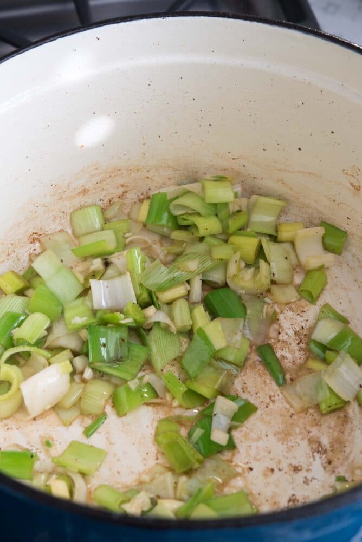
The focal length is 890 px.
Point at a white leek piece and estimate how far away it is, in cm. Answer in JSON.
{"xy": [46, 388], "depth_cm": 46.2}
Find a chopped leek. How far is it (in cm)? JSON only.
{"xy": [175, 271], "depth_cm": 49.9}
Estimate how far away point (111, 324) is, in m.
0.48
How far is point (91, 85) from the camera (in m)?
0.49
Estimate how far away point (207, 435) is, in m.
0.46
